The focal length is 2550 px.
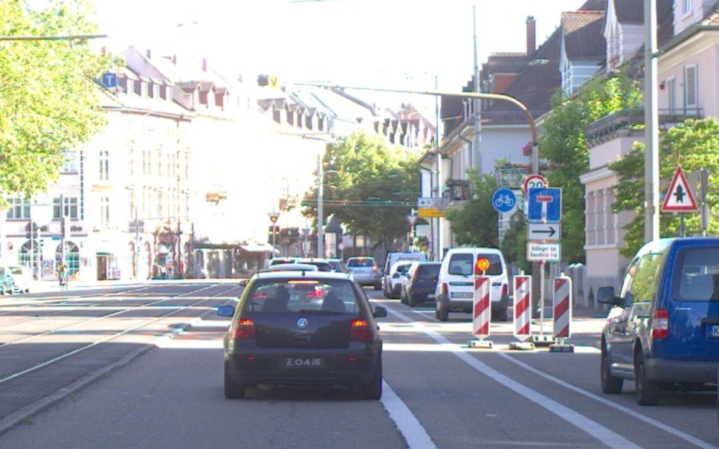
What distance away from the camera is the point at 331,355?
2621 cm

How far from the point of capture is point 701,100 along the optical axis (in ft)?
227

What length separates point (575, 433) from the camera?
2276 cm

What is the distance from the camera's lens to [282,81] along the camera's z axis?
6055 cm

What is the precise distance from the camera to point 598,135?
77843 mm

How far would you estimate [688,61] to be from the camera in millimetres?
70216

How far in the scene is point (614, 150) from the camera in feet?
232

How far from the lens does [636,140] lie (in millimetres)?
65928

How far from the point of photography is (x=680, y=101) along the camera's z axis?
72891 mm
